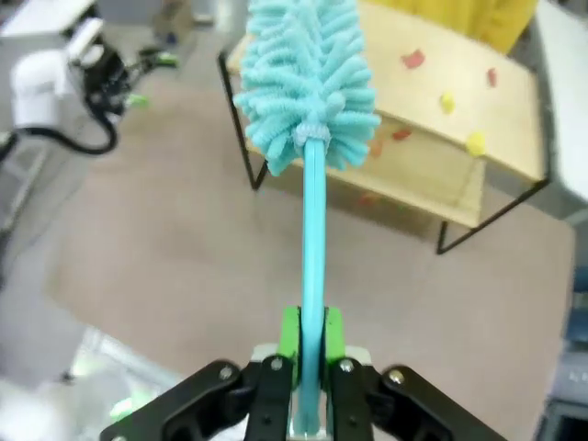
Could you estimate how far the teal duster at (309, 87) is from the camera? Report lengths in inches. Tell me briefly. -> Roughly 6.0 inches from the viewpoint.
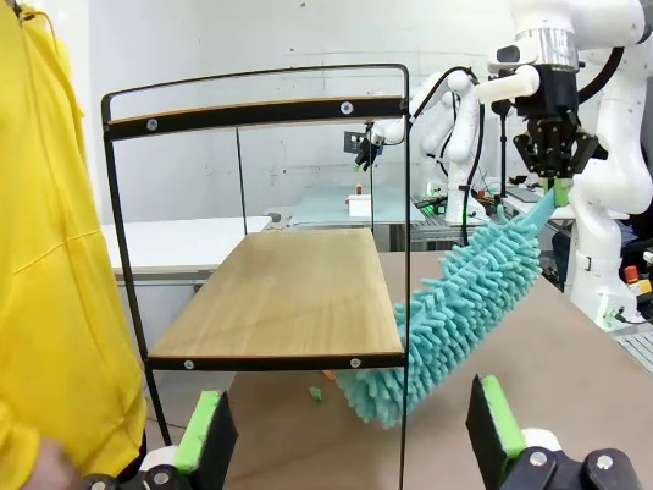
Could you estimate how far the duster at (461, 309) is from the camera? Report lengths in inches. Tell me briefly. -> Roughly 16.3 inches from the viewpoint.
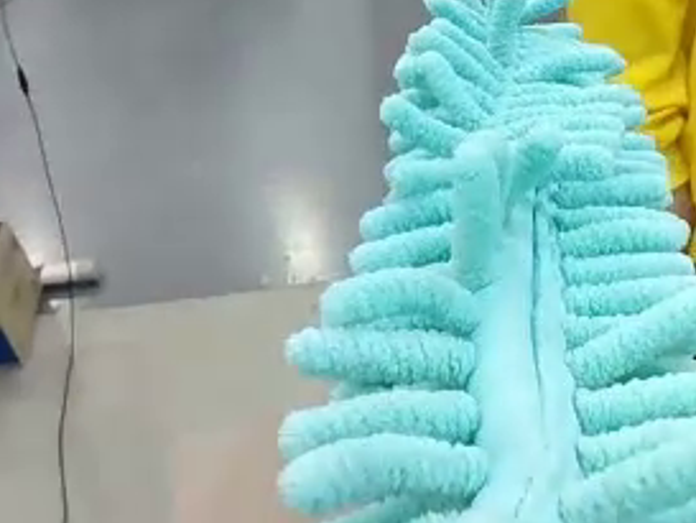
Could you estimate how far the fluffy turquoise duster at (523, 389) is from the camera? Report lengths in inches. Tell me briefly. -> Roughly 4.0 inches from the viewpoint.
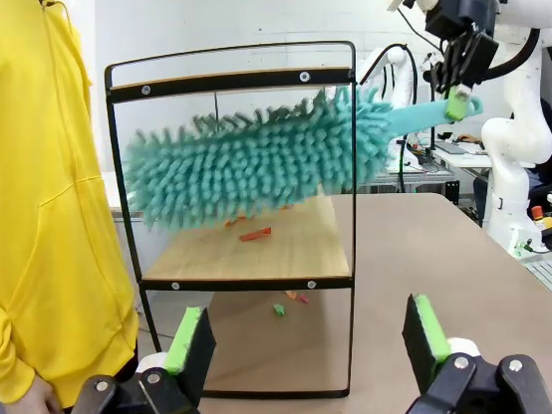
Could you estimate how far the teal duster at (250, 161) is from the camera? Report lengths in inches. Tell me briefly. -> Roughly 12.4 inches from the viewpoint.
